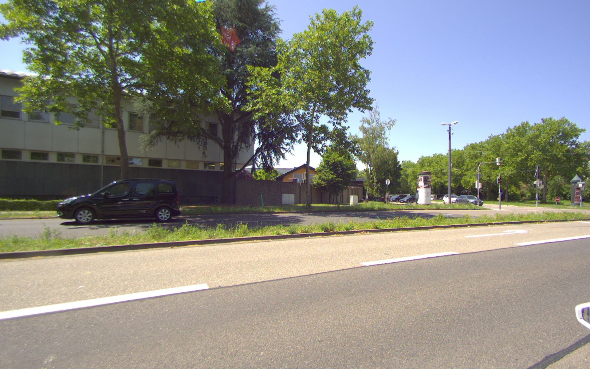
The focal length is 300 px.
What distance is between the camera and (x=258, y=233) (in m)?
8.95

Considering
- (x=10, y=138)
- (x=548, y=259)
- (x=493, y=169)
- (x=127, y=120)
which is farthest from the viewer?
(x=493, y=169)

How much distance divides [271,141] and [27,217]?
1301cm

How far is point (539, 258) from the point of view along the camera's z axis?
668cm

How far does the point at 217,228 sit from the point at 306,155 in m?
12.0

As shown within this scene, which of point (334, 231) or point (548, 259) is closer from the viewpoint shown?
point (548, 259)

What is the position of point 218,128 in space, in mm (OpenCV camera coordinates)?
(-7178, -5077, 27506)

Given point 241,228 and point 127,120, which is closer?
point 241,228

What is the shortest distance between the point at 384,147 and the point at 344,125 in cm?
2272

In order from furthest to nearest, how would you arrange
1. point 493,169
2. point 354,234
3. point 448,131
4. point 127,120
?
1. point 493,169
2. point 448,131
3. point 127,120
4. point 354,234

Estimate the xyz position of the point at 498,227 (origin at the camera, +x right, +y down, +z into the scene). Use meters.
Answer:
(8.05, 1.58, 12.11)

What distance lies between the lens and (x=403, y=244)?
820cm

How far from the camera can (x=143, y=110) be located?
20998mm

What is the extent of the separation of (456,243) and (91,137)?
2503cm

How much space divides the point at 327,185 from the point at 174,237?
27583 mm

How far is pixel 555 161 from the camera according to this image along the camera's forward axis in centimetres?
5516

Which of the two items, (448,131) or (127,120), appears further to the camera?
(448,131)

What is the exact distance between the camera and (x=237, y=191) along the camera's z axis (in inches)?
1139

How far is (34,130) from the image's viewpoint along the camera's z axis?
69.3 feet

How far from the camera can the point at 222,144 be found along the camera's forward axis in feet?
82.7

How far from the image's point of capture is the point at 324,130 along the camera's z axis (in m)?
21.9

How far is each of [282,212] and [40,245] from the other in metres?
13.0

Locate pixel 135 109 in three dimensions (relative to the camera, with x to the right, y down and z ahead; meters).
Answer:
(-12.93, -5.98, 24.24)
